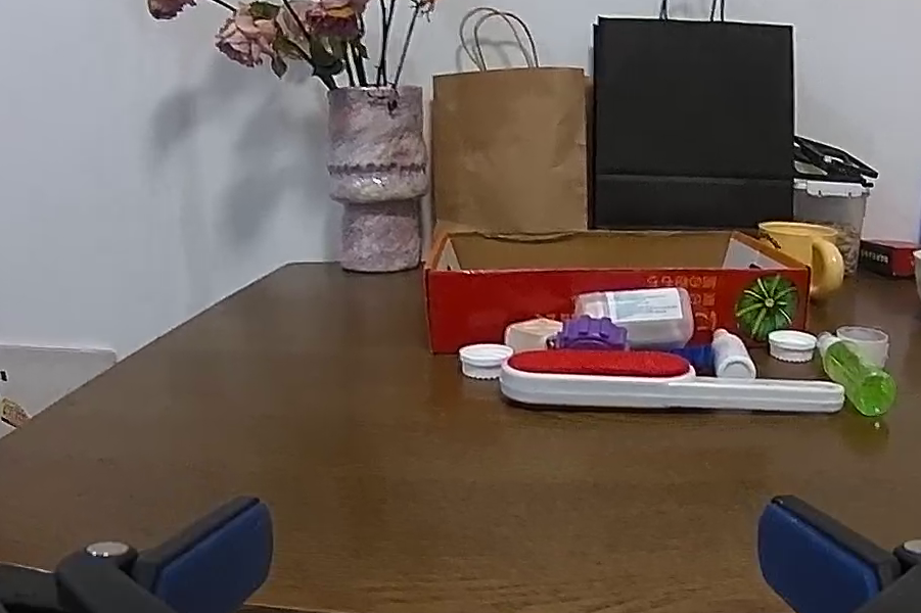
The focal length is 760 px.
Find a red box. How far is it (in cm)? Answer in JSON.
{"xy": [484, 281], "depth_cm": 62.2}
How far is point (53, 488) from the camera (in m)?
0.38
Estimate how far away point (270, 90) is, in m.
1.04
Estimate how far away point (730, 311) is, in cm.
63.2
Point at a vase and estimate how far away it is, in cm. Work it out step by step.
Pixel: (376, 129)
Edge pixels: (330, 179), (427, 179)
Span in pixels = 427 − 330 = 97 px
Physical span ≈ 12.6 cm
Depth = focal length × physical span ÷ span in pixels = 760 × 12.6 ÷ 97 = 98.7 cm
